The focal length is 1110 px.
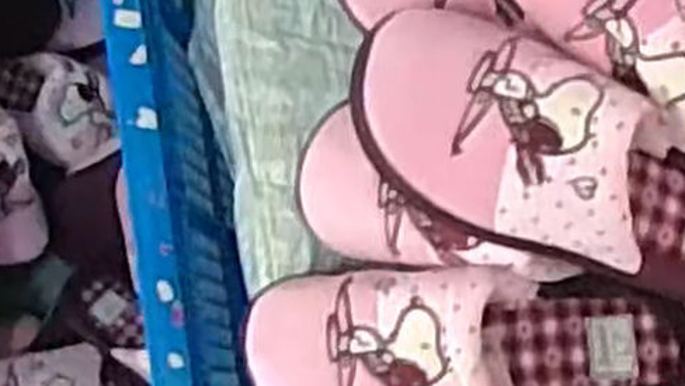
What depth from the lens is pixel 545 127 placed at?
529 mm

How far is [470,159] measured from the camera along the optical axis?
0.538 m

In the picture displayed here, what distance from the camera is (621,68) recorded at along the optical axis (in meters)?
0.542

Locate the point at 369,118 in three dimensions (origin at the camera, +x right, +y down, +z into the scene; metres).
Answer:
(0.014, -0.036, 0.550)

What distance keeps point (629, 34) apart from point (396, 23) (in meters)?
0.115

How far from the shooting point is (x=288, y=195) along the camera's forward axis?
66.0cm

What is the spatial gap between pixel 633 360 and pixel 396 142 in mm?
183

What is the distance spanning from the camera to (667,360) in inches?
23.42

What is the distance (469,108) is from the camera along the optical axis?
539mm

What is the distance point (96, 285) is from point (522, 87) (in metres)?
0.656

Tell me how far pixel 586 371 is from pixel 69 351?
59.0 centimetres

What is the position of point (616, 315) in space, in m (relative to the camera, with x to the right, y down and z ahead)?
(0.152, 0.067, 0.605)

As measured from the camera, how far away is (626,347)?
1.967 feet

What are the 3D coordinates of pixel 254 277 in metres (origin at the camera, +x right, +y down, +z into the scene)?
(-0.052, 0.051, 0.670)

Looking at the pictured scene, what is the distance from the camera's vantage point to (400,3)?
0.585 m

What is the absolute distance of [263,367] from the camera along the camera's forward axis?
0.618 metres

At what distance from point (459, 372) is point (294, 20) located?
0.800ft

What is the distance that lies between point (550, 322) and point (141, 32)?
0.307 metres
